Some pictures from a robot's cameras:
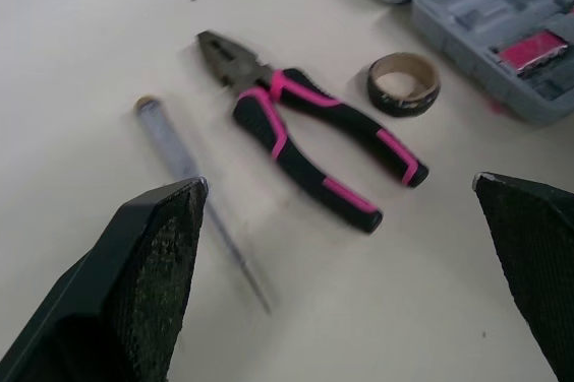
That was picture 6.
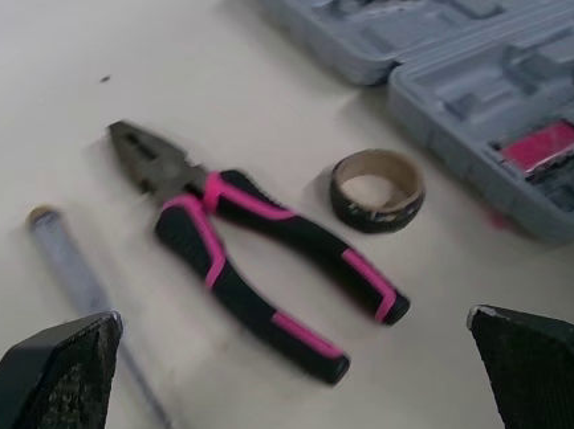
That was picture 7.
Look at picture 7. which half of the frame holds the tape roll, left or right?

right

